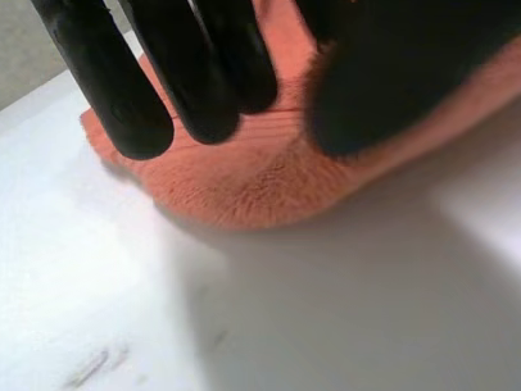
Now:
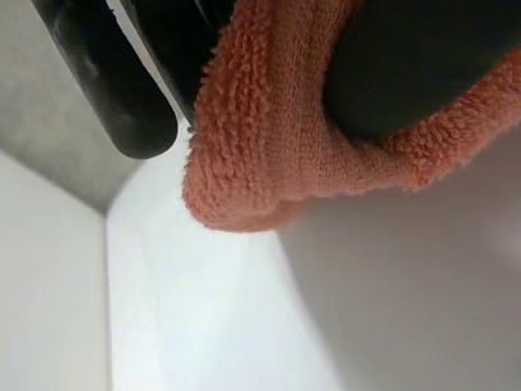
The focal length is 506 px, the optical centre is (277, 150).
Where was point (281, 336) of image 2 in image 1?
out of view
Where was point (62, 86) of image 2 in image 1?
out of view
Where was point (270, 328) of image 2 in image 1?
out of view
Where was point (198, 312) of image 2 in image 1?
out of view
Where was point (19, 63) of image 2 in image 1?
out of view
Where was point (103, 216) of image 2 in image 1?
out of view
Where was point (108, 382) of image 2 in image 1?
out of view
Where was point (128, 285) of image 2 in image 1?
out of view
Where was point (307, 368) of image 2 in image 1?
out of view
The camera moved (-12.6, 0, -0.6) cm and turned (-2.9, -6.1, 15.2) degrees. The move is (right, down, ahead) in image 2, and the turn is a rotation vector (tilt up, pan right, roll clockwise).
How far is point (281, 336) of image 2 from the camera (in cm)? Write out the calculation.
Same point in image 1: out of view, so can't triangulate
Depth by eye ≈ 30.6 cm
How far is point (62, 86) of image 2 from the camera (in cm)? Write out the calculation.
Same point in image 1: out of view, so can't triangulate
Depth by eye ≈ 64.4 cm
